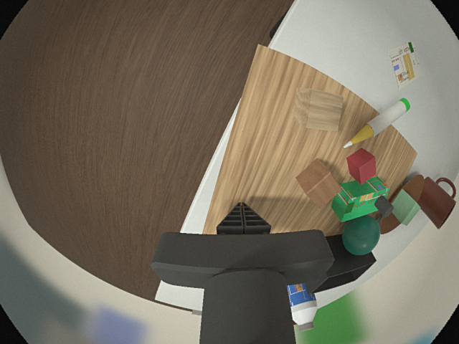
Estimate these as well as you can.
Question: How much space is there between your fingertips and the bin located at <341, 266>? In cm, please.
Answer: Approx. 18.4cm

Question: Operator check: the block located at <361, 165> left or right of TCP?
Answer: Right

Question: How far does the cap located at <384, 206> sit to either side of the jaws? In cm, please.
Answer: 18.1cm right

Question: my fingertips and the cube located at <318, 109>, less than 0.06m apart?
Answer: No

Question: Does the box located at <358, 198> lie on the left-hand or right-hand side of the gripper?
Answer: Right

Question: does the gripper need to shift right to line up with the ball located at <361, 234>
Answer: Yes

